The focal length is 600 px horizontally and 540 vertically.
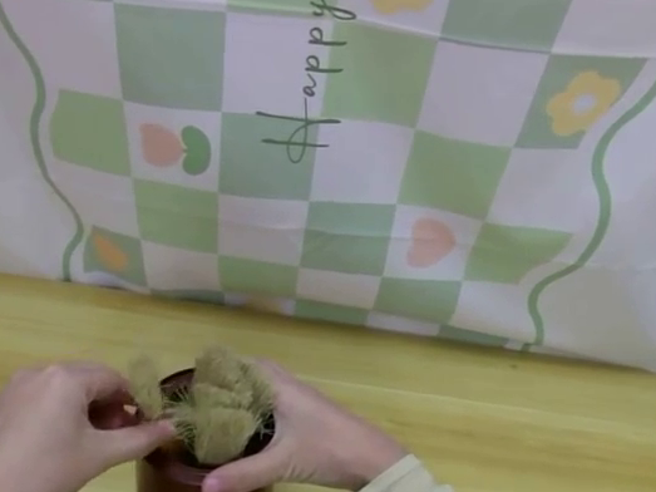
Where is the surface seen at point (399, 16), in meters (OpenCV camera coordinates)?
(0.055, -0.195, 0.460)

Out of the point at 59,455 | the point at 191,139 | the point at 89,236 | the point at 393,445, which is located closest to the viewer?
the point at 59,455

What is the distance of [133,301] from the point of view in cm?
68.0

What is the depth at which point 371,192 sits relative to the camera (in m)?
0.56

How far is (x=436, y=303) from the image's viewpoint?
64.9 centimetres

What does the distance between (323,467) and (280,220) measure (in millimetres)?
288

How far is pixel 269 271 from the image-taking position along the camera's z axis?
629mm

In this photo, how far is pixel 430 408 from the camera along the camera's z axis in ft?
2.02

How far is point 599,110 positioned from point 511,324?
272 millimetres

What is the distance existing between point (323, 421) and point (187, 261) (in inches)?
12.48

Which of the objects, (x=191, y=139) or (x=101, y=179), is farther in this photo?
(x=101, y=179)

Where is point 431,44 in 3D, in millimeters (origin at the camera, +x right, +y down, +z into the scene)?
(80, -174, 468)

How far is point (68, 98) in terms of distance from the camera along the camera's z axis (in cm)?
51.4

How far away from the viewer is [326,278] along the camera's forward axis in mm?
629

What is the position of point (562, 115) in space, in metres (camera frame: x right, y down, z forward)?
(0.191, -0.118, 0.496)

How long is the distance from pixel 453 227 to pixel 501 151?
3.90 inches

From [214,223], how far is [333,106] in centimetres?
17.7

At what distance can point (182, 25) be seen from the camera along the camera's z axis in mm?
460

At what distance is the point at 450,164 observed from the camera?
0.54 m

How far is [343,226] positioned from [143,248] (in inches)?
8.52

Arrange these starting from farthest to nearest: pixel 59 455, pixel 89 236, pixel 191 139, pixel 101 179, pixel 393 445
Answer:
1. pixel 89 236
2. pixel 101 179
3. pixel 191 139
4. pixel 393 445
5. pixel 59 455

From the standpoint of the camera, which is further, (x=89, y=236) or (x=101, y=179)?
(x=89, y=236)

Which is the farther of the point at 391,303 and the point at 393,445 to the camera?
the point at 391,303
